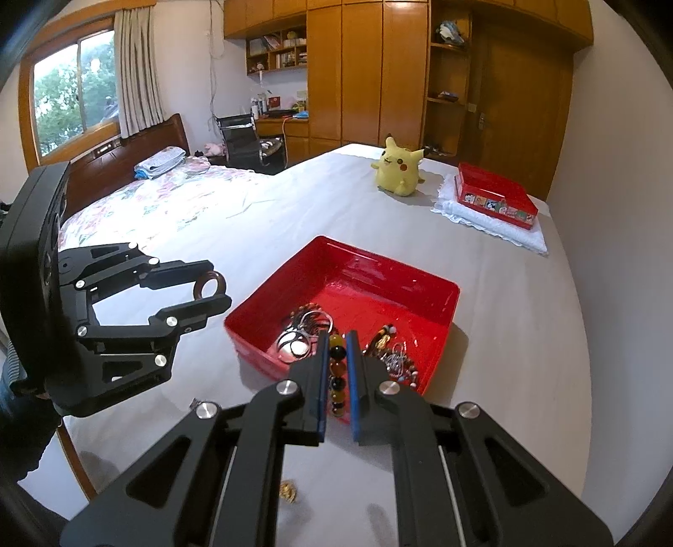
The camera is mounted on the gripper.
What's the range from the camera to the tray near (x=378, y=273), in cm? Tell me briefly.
41.7 cm or so.

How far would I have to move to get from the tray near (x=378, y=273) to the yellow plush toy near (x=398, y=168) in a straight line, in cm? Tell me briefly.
About 38.0 cm.

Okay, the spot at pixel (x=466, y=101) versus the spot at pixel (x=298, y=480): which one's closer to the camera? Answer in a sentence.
The spot at pixel (x=298, y=480) is closest.

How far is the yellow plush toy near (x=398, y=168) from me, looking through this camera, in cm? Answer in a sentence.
The depth is 64.5 cm.

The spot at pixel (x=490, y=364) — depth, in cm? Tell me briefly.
32.2 cm, roughly.

